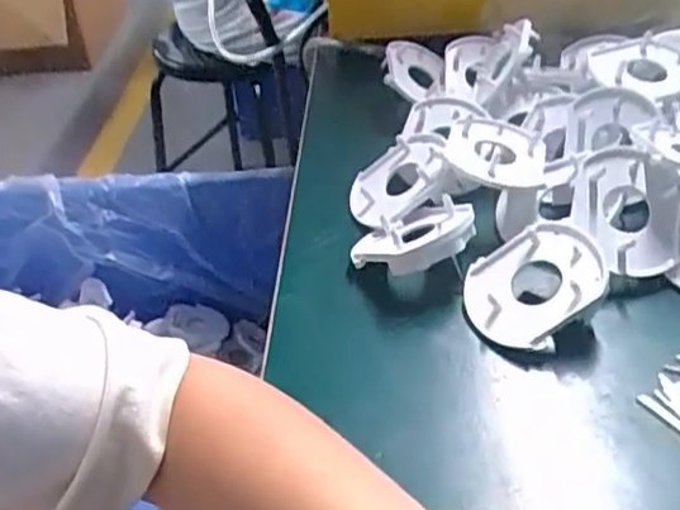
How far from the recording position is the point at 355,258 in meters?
0.418

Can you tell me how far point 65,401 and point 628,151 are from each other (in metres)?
0.317

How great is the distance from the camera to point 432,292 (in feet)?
1.326

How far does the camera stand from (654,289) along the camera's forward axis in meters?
0.395

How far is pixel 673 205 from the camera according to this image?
40.8 cm

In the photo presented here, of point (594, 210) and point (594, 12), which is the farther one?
point (594, 12)

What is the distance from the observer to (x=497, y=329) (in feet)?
1.237

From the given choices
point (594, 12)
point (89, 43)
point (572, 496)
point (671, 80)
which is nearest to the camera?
point (572, 496)

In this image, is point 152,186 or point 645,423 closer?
point 645,423

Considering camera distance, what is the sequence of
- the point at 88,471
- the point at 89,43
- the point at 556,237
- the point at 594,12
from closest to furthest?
the point at 88,471, the point at 556,237, the point at 594,12, the point at 89,43

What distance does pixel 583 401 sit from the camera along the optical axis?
0.344m

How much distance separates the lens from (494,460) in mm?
321

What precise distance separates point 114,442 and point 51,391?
3.2cm

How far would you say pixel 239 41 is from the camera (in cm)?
126.2

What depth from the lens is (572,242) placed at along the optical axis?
1.243 feet

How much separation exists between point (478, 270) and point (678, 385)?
109 mm

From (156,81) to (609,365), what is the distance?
1.355 m

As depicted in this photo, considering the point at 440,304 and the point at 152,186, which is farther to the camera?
the point at 152,186

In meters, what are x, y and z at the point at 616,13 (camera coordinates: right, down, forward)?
(0.249, -0.219, 0.687)

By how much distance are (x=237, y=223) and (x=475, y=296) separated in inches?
18.25

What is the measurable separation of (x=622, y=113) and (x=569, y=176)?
0.187 ft

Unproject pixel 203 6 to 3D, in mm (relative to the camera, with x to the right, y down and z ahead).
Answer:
(-233, -423, 1253)

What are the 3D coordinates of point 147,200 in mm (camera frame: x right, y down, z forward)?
(-213, -60, 814)
